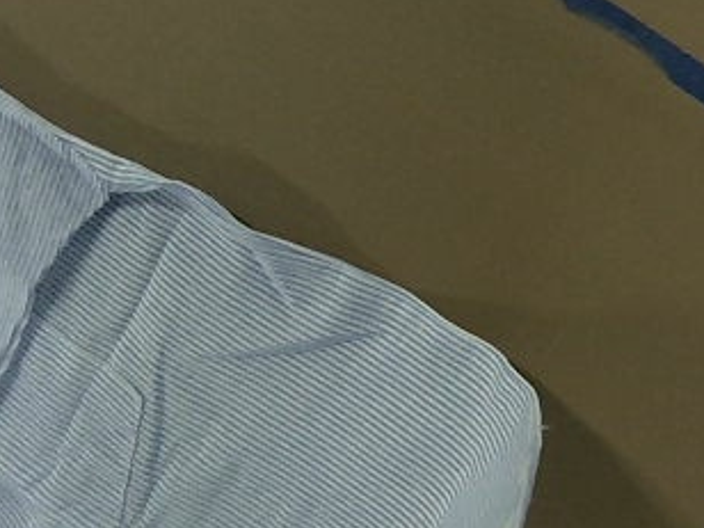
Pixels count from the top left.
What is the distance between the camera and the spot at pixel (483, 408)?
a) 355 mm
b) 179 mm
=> a) 355 mm
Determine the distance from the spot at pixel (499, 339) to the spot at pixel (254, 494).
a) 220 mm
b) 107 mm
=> b) 107 mm
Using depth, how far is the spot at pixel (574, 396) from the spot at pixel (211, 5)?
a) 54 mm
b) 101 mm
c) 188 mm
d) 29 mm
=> c) 188 mm
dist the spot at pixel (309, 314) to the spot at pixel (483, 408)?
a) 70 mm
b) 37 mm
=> a) 70 mm
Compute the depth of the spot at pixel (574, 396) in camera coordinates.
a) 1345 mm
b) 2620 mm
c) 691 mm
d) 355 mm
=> d) 355 mm
